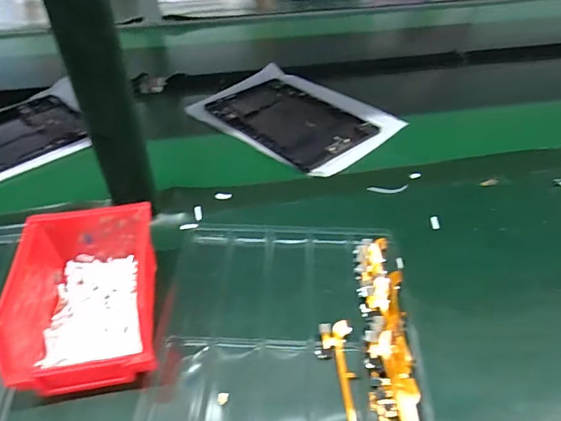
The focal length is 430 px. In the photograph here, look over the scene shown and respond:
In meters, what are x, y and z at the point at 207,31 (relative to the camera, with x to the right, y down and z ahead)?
(-0.196, -0.478, 1.146)

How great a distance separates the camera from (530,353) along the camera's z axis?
0.37m

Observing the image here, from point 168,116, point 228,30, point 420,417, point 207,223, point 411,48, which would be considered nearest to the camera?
point 420,417

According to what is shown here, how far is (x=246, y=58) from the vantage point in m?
1.23

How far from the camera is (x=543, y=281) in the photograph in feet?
1.39

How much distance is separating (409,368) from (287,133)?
38.8cm

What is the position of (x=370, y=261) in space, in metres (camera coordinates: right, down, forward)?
(0.090, 0.051, 0.430)

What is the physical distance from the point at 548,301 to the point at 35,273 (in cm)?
46.2

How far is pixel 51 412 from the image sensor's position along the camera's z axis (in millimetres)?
329

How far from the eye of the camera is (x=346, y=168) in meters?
0.55

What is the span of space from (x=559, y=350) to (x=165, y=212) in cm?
40.4

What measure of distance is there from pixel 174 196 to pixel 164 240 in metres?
0.07

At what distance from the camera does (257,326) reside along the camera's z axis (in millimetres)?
381

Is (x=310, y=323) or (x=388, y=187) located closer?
(x=310, y=323)

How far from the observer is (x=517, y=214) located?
19.63 inches

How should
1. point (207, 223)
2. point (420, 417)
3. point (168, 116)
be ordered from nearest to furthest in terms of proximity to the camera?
point (420, 417) < point (207, 223) < point (168, 116)

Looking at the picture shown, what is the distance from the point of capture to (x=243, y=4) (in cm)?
121.5

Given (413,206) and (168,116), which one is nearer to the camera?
(413,206)

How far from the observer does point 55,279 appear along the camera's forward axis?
40.4 cm

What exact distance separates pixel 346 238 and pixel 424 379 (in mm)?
159

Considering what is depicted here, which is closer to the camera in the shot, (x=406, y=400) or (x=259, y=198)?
(x=406, y=400)

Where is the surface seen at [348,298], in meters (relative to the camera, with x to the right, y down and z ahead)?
(0.063, 0.082, 0.400)

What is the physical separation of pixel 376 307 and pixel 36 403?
0.29 meters
